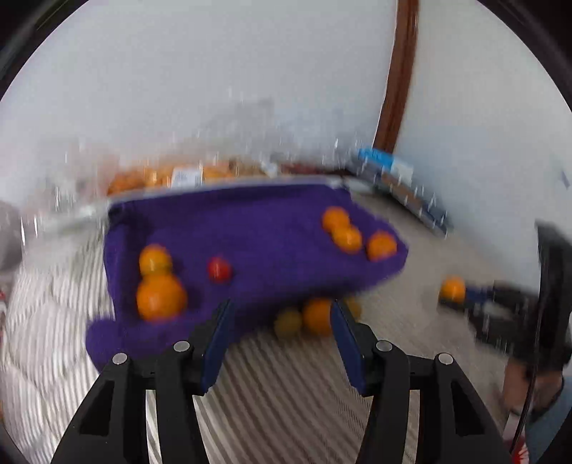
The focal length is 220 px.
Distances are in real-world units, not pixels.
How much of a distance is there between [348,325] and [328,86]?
1.984 ft

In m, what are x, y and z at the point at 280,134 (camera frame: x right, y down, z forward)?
(-0.005, -0.251, 0.441)

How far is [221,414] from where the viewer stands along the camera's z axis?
11.8 cm

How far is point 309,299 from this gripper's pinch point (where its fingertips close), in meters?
0.061

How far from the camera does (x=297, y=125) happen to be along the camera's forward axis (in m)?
0.456

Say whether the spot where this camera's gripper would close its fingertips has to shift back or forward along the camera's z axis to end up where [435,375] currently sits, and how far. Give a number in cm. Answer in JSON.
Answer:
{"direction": "back", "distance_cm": 7.5}

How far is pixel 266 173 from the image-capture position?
38.5 centimetres

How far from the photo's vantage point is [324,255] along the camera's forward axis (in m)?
0.269

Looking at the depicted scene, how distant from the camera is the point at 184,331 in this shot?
0.138m

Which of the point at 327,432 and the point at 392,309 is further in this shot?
the point at 392,309

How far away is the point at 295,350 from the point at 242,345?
0.045 metres

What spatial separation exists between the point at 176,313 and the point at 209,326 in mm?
76

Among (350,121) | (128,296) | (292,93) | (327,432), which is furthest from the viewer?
(350,121)

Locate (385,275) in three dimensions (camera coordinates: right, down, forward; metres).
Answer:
(0.126, 0.034, 0.248)

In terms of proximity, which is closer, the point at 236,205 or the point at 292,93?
the point at 236,205

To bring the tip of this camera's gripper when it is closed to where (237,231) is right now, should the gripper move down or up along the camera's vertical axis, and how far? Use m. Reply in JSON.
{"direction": "up", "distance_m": 0.056}

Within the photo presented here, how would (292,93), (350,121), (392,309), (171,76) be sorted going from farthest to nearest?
1. (350,121)
2. (292,93)
3. (171,76)
4. (392,309)

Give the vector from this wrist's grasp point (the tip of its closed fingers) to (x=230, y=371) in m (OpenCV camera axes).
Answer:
(-0.040, 0.061, 0.016)

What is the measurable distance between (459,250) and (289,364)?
1.485 ft

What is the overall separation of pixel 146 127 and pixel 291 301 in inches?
16.35

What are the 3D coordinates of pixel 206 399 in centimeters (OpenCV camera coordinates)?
(-5.5, 11.1, 12.4)

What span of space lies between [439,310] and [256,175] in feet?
1.198

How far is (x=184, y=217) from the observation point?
28.0cm

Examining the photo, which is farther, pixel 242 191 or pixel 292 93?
pixel 292 93

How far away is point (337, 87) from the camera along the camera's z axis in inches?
18.75

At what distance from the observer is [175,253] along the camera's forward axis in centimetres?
22.7

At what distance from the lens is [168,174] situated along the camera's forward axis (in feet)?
1.096
